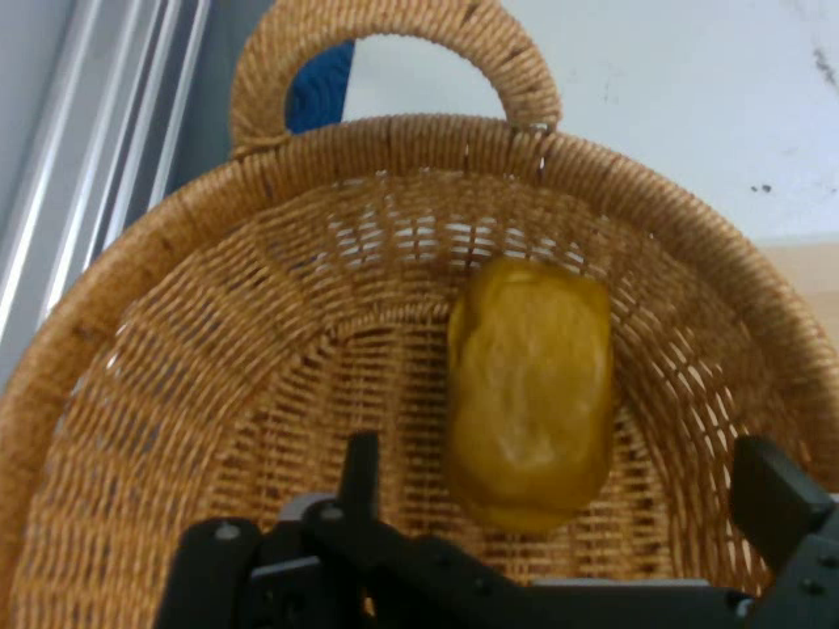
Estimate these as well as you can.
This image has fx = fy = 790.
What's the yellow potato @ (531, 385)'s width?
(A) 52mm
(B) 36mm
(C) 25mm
A
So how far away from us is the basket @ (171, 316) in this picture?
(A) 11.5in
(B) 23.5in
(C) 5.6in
A
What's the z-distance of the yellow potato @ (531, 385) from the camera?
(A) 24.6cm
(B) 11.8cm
A
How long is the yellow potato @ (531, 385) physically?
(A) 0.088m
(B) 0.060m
A
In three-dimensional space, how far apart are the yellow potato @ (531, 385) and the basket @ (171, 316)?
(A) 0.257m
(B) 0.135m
B
